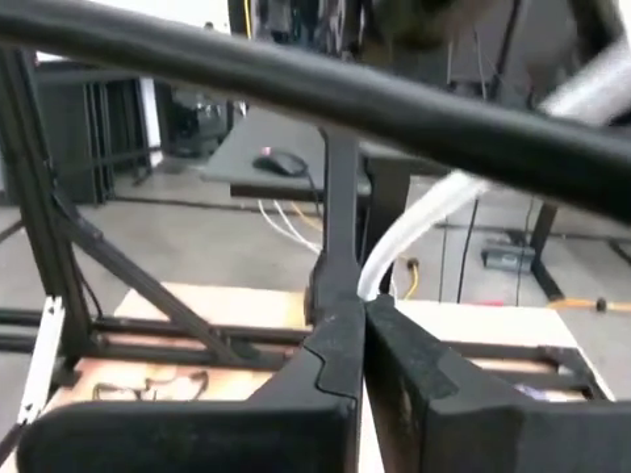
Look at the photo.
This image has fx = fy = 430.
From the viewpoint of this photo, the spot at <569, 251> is 2.587 meters away.
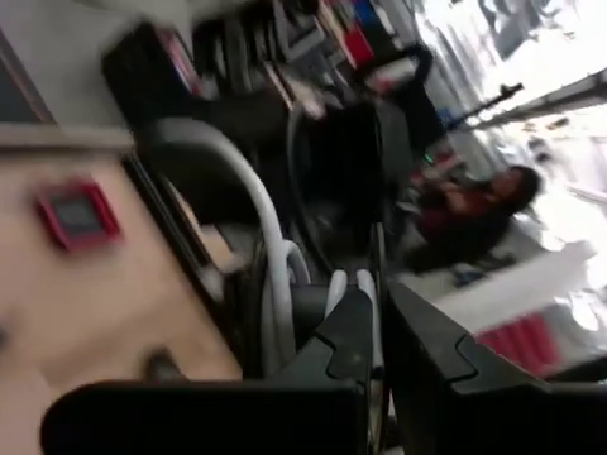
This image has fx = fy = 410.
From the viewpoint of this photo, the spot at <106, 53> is 2.323 meters away.
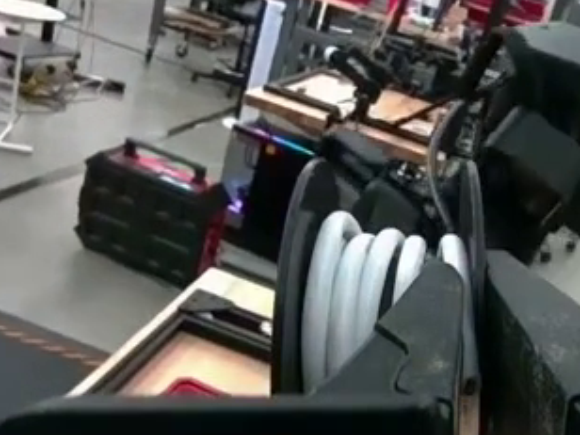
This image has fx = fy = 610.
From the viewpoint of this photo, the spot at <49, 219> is 2.857 meters away.
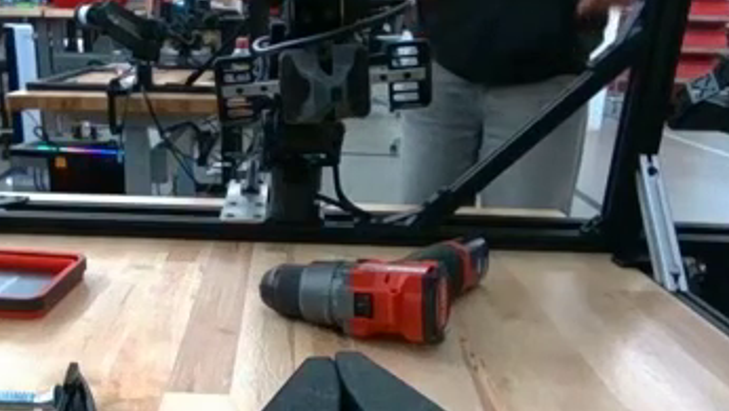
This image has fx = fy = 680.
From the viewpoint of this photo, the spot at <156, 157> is 2.417 meters away.
